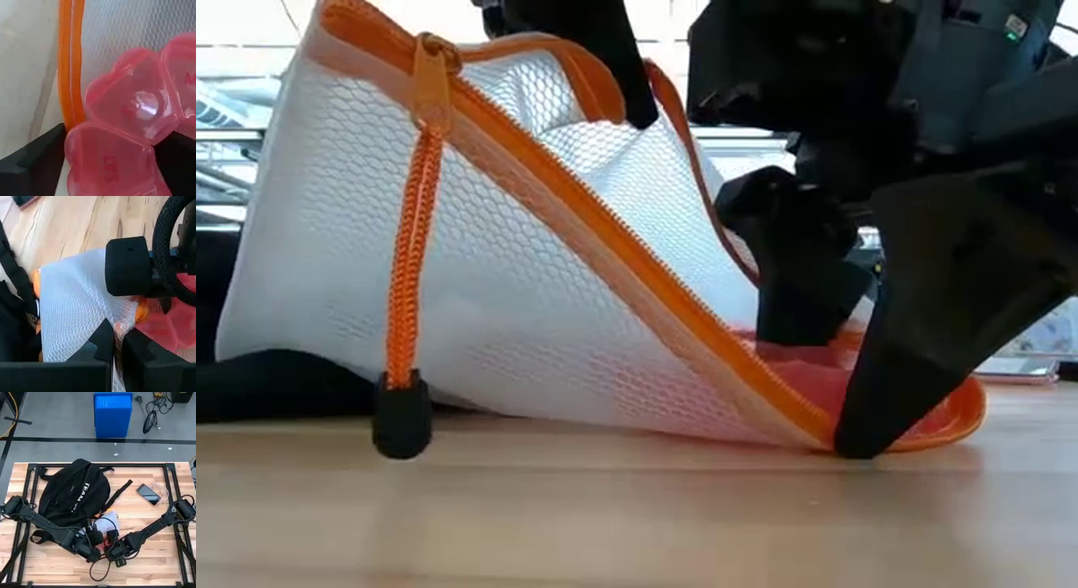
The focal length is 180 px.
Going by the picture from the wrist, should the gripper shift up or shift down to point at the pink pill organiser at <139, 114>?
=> up
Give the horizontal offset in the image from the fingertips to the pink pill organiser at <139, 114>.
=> right by 1.2 centimeters
